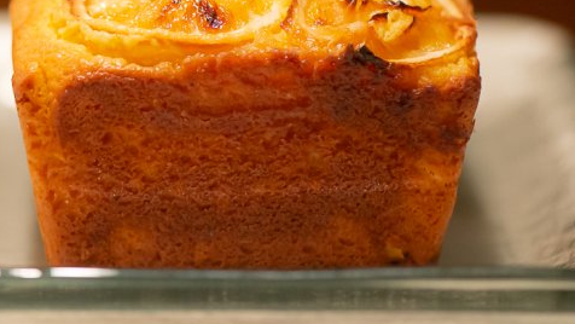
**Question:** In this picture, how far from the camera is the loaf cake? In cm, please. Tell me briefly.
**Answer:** 32 cm from the camera.

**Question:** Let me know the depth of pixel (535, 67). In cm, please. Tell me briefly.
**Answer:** Looks like 42 cm.

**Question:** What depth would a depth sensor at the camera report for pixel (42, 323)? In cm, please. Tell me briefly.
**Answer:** Depth: 30 cm.

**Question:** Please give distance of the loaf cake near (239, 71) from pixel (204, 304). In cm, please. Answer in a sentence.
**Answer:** It comes to 5 cm.

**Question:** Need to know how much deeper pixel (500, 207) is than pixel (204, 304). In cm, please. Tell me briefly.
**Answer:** Around 8 cm, I think.

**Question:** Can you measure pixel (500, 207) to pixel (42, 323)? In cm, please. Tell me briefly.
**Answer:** Roughly 13 cm in a straight line.

